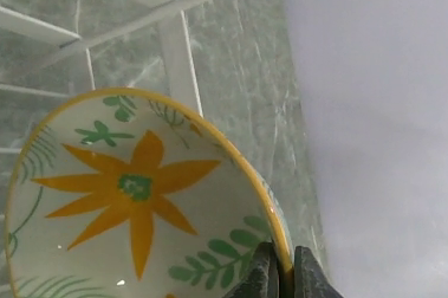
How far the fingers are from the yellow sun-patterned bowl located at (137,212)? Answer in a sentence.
The fingertips are 66 millimeters from the yellow sun-patterned bowl.
